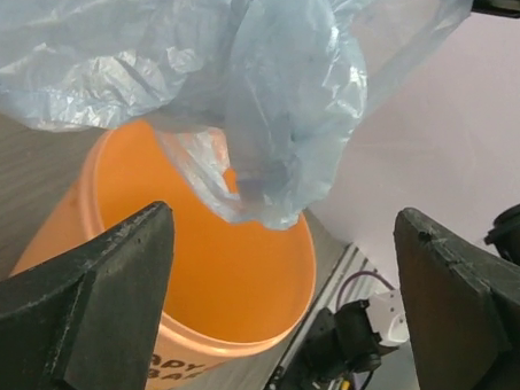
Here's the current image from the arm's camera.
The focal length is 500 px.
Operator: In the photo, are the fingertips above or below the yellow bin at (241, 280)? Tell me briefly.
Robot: In the photo, the fingertips are above the yellow bin at (241, 280).
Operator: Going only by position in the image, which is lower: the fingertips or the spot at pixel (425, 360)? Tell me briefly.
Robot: In the image, the spot at pixel (425, 360) appears lower than the fingertips.
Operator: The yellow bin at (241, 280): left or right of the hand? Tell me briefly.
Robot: Measured against the claw, the yellow bin lies left.
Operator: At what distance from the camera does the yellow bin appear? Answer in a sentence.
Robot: The distance from the camera to the yellow bin is 0.543 m.
